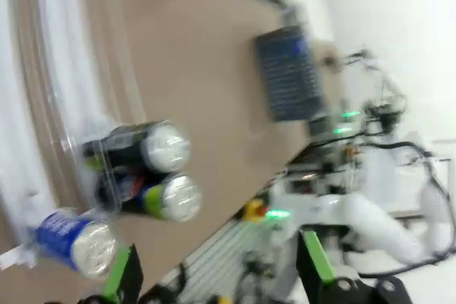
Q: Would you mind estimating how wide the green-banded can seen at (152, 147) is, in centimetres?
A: Approximately 4.8 centimetres.
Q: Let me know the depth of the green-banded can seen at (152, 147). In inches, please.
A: That's 11.3 inches.
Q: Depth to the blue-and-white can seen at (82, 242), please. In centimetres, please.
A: I'd say 21.9 centimetres.
